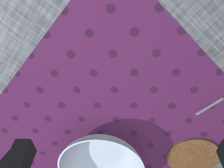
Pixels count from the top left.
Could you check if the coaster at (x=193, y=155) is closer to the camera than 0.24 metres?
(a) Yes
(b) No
(b)
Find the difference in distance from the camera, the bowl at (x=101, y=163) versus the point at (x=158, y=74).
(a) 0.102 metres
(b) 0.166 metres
(a)
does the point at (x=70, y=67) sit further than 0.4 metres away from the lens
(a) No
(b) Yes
(a)
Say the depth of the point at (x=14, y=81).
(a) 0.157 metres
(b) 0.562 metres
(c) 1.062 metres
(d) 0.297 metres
(d)
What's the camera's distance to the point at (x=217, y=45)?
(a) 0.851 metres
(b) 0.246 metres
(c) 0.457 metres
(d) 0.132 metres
(b)
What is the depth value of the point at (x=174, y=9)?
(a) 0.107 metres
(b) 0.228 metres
(b)
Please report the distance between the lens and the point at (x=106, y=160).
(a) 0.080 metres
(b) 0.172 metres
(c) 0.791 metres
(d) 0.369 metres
(d)
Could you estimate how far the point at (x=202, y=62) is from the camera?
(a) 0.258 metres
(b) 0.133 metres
(a)
